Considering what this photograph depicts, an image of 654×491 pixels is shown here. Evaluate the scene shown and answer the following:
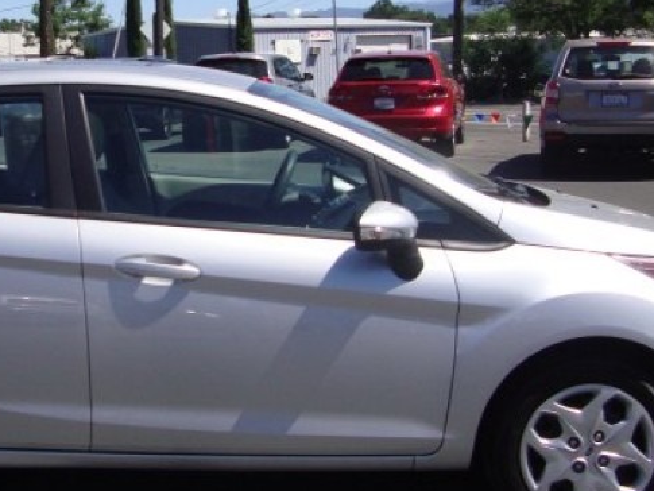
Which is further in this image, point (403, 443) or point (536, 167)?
point (536, 167)

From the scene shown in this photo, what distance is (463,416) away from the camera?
13.5ft

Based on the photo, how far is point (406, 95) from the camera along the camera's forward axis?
17.1 m

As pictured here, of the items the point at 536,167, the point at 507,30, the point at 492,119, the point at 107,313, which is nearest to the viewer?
the point at 107,313

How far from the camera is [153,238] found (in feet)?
13.2

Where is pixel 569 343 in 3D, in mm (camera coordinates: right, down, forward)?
(810, 328, 4115)

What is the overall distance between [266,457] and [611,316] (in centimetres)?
126

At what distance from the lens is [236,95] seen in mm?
4208

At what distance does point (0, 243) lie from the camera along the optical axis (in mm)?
3986

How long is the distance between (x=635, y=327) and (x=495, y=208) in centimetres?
61

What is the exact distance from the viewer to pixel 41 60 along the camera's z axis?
4545mm

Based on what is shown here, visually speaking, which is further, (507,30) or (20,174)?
(507,30)

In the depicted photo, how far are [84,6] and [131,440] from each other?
225 feet

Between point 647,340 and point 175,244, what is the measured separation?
1619mm

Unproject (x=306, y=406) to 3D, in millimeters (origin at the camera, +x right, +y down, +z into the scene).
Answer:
(-71, 548, 4072)

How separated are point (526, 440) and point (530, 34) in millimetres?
38608

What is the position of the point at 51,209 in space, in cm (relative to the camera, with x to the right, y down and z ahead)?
(-95, -12, 406)

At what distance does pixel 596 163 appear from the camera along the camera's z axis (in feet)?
58.2

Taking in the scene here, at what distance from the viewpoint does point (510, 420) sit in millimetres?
4118

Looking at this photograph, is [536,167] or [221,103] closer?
[221,103]

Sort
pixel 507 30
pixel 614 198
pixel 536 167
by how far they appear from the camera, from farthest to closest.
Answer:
pixel 507 30 > pixel 536 167 > pixel 614 198

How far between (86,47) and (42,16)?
2748 centimetres

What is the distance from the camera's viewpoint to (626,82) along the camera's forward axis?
15285mm
